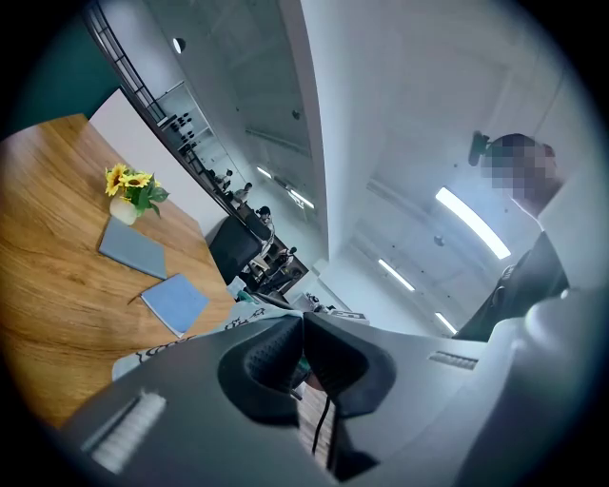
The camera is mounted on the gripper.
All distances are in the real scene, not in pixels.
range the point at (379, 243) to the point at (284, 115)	4.31 metres
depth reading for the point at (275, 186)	5.31 metres
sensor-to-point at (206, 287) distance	0.52 metres
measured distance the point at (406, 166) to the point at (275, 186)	4.48 metres
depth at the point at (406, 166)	1.99 metres
